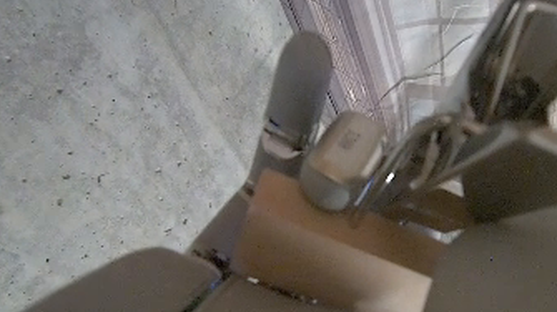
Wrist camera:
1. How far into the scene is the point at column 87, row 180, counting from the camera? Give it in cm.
55.0 cm
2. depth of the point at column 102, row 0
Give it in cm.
58.1 cm
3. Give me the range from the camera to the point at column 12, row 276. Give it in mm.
473 mm
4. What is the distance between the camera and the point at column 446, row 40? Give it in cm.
65.6 cm
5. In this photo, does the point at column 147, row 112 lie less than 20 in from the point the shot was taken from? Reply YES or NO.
NO
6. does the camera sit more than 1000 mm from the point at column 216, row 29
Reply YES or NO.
NO
